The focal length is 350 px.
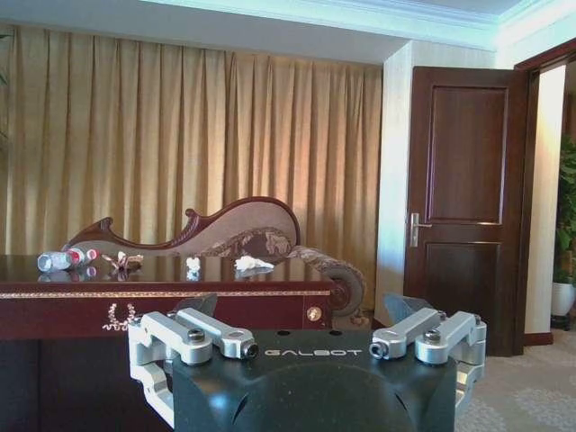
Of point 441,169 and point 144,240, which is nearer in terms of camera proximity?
point 441,169

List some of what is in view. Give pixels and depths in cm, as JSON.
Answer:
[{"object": "table", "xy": [225, 314], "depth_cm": 99.4}, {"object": "bottle", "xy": [63, 259], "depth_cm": 101.2}]

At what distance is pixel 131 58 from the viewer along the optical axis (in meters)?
2.908

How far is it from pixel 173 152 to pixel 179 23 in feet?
3.230

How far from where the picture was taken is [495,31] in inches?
104.35

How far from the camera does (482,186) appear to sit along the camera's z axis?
7.956 ft

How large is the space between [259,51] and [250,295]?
2.565m

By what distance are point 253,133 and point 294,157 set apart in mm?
434

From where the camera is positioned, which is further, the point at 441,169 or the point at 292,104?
the point at 292,104

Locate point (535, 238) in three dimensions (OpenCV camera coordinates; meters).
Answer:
(1.907, 0.152, 2.656)

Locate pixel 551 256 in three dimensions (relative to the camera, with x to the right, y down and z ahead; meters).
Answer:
(2.072, 0.295, 2.710)

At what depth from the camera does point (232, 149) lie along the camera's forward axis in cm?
313.1

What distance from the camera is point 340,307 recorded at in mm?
1829

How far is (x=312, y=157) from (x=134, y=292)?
2.540m

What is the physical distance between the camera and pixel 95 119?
9.407 feet

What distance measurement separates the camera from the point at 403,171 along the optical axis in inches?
100.19

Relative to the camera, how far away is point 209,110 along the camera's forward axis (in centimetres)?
304.9

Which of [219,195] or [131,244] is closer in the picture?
[131,244]
